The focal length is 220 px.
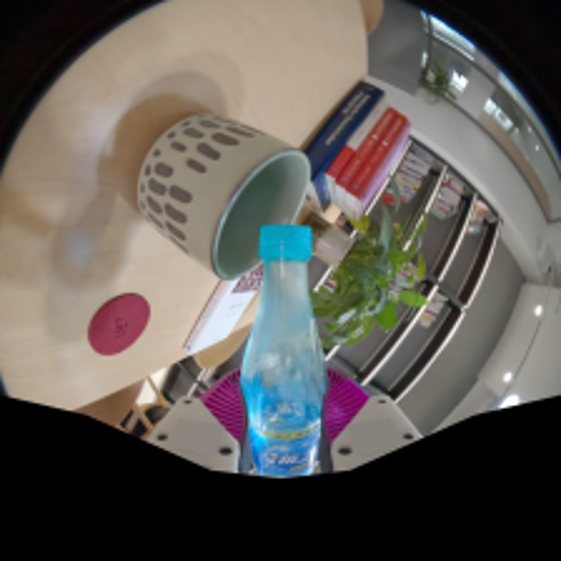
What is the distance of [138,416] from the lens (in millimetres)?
1016

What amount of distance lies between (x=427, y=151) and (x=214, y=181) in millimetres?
2229

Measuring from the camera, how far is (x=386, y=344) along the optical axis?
1783 mm

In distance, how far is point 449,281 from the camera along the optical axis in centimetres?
164.8

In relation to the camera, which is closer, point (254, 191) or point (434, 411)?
point (254, 191)

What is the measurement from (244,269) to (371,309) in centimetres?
33.9

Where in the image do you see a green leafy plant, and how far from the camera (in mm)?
[376,271], 407 mm

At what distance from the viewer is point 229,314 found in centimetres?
42.4

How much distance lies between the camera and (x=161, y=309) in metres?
0.243

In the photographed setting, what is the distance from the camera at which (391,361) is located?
1824 mm

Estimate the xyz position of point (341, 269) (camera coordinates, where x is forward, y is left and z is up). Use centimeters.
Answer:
(53.4, -15.1, 2.7)

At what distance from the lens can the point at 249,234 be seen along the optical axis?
0.175 metres

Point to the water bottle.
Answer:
(284, 351)

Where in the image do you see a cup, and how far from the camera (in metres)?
(221,181), 0.090 metres

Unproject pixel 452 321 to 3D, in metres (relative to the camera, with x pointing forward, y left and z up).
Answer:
(1.510, -1.560, -0.384)

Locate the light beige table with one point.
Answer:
(76, 151)

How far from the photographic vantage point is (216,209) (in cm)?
9.2

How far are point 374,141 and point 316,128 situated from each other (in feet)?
0.309

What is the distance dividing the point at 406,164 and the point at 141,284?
2197 millimetres

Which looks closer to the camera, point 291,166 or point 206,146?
point 206,146

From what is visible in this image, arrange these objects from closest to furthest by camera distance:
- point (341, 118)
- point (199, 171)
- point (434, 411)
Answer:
point (199, 171) → point (341, 118) → point (434, 411)
